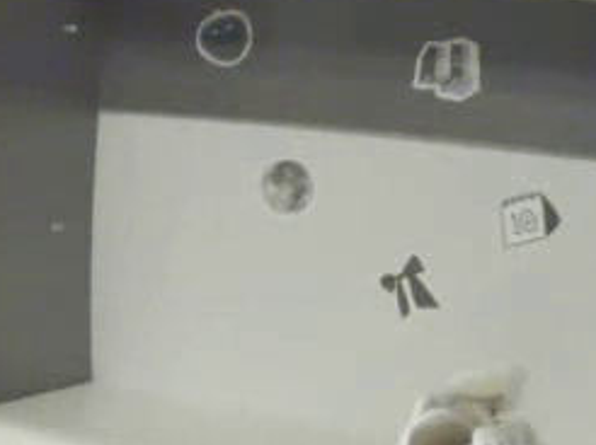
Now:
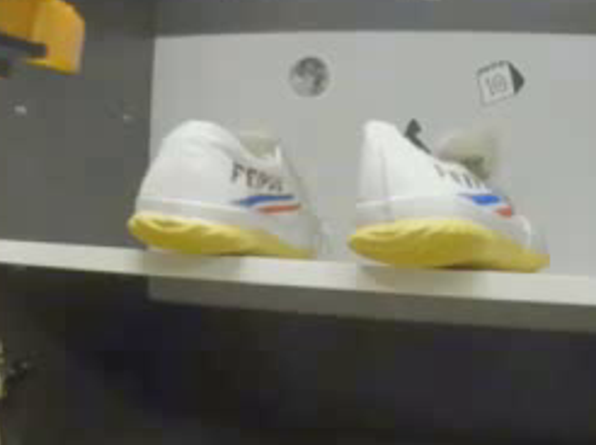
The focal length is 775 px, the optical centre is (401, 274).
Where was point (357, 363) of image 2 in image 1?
out of view
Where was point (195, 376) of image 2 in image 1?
out of view
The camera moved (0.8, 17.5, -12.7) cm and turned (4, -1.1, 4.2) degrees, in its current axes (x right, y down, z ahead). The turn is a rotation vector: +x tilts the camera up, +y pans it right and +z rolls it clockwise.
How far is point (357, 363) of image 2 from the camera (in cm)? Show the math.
Same point in image 1: out of view, so can't triangulate
Depth ≈ 67.3 cm
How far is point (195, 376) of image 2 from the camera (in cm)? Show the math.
Same point in image 1: out of view, so can't triangulate
Depth ≈ 70.6 cm
